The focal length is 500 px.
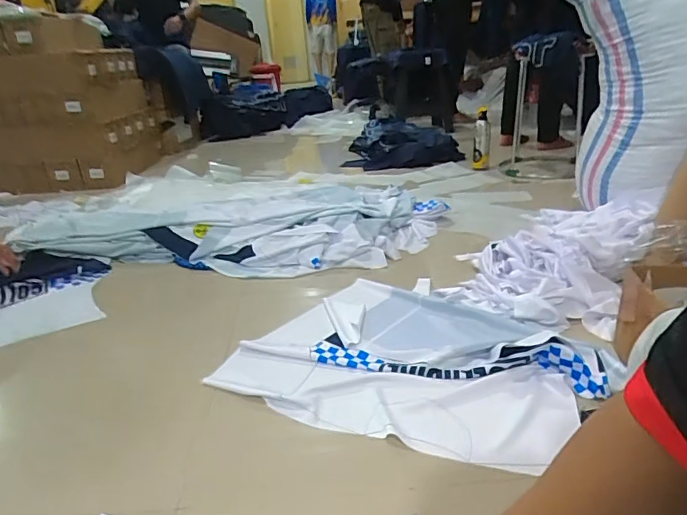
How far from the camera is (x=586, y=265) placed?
3.449ft

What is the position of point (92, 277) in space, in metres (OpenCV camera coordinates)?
(-0.617, 0.048, 1.240)

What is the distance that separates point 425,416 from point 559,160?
1728 mm

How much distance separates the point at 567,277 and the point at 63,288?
3.699 feet

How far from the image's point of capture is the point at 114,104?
72.83 inches

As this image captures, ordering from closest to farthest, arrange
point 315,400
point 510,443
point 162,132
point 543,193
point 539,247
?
point 510,443 < point 315,400 < point 539,247 < point 543,193 < point 162,132

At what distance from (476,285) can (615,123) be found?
26.81 inches

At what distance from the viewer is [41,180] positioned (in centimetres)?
187.2

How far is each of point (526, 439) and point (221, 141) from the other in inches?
89.40

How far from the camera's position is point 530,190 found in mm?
1866

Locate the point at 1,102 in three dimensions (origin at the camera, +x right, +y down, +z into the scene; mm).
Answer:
(-1032, -467, 1519)

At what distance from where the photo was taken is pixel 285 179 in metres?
1.969

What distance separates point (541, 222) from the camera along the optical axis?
1.456 meters

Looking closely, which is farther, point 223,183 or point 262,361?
point 223,183

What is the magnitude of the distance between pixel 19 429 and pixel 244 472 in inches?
16.55

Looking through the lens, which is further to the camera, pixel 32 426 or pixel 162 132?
pixel 162 132

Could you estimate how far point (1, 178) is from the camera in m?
1.846

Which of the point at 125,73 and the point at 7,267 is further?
the point at 125,73

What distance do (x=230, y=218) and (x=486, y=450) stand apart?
92.6 cm

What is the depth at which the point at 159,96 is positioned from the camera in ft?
7.194

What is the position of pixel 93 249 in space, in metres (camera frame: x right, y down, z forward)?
(-0.651, -0.020, 1.313)

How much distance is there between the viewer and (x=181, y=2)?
2161 millimetres

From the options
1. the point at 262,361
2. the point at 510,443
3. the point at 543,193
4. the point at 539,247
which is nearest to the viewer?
the point at 510,443
